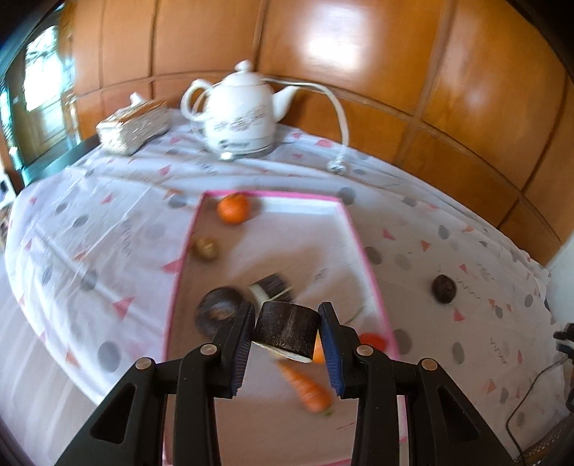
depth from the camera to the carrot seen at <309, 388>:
15cm
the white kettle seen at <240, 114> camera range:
33cm
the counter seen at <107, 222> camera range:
25cm
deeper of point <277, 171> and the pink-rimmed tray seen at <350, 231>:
point <277, 171>
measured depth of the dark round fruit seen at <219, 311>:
17cm
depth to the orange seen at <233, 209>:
25cm
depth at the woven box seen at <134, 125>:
36cm
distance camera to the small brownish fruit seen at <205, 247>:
21cm
